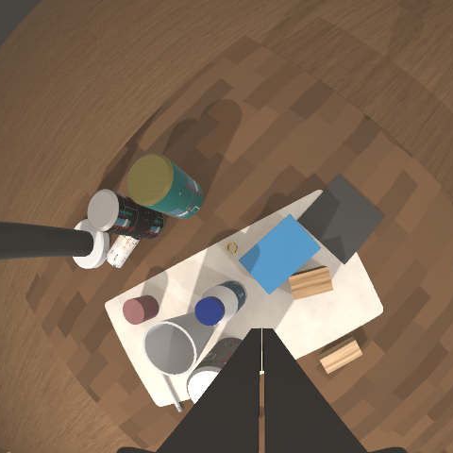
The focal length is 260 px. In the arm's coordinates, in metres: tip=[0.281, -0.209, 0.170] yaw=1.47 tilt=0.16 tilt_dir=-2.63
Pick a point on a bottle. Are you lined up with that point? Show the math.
Bottle: pixel (221, 303)
Where the gripper would land: (276, 289)
Offset right in the picture ~ -0.053 m
Offset up in the picture ~ 0.001 m
Picture right, in the arm's axes = (cos(yaw), sin(yaw)) = (cos(1.47), sin(1.47)) = (0.101, 0.995)
Picture up, in the arm's axes = (-sin(yaw), cos(yaw)) = (-0.995, 0.101)
Move = offset right * picture right + offset up * picture up = -0.053 * (0.101, 0.995) + 0.001 * (-0.995, 0.101) = (-0.006, -0.053) m
Target = tip + move = (0.281, -0.209) + (-0.006, -0.053) = (0.275, -0.262) m
Length of the move = sqrt((-0.006)**2 + (-0.053)**2) = 0.053 m
Lined up (within 0.02 m)? 0.053 >= 0.02, so no
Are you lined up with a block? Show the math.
Block: pixel (310, 282)
Where the gripper would land: (276, 289)
Offset right in the picture ~ 0.047 m
Offset up in the picture ~ 0.016 m
Picture right, in the arm's axes = (cos(yaw), sin(yaw)) = (cos(1.47), sin(1.47)) = (0.101, 0.995)
Picture up, in the arm's axes = (-sin(yaw), cos(yaw)) = (-0.995, 0.101)
Move = offset right * picture right + offset up * picture up = 0.047 * (0.101, 0.995) + 0.016 * (-0.995, 0.101) = (-0.011, 0.048) m
Target = tip + move = (0.281, -0.209) + (-0.011, 0.048) = (0.270, -0.161) m
Length of the move = sqrt((-0.011)**2 + 0.048**2) = 0.049 m
Lined up (within 0.02 m)? 0.049 >= 0.02, so no
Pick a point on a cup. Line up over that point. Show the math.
Cup: pixel (175, 344)
Where the gripper would land: (276, 289)
Offset right in the picture ~ -0.142 m
Offset up in the picture ~ -0.079 m
Picture right, in the arm's axes = (cos(yaw), sin(yaw)) = (cos(1.47), sin(1.47)) = (0.101, 0.995)
Picture up, in the arm's axes = (-sin(yaw), cos(yaw)) = (-0.995, 0.101)
Move = offset right * picture right + offset up * picture up = -0.142 * (0.101, 0.995) + (-0.079) * (-0.995, 0.101) = (0.064, -0.149) m
Target = tip + move = (0.281, -0.209) + (0.064, -0.149) = (0.345, -0.358) m
Length of the move = sqrt(0.064**2 + (-0.149)**2) = 0.162 m
Lined up before moving (within 0.02 m)? 0.162 >= 0.02, so no
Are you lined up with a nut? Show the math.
Nut: pixel (228, 250)
Where the gripper would land: (276, 289)
Offset right in the picture ~ -0.069 m
Offset up in the picture ~ 0.058 m
Picture right, in the arm's axes = (cos(yaw), sin(yaw)) = (cos(1.47), sin(1.47)) = (0.101, 0.995)
Picture up, in the arm's axes = (-sin(yaw), cos(yaw)) = (-0.995, 0.101)
Move = offset right * picture right + offset up * picture up = -0.069 * (0.101, 0.995) + 0.058 * (-0.995, 0.101) = (-0.065, -0.063) m
Target = tip + move = (0.281, -0.209) + (-0.065, -0.063) = (0.216, -0.272) m
Length of the move = sqrt((-0.065)**2 + (-0.063)**2) = 0.091 m
Lined up (within 0.02 m)? 0.091 >= 0.02, so no
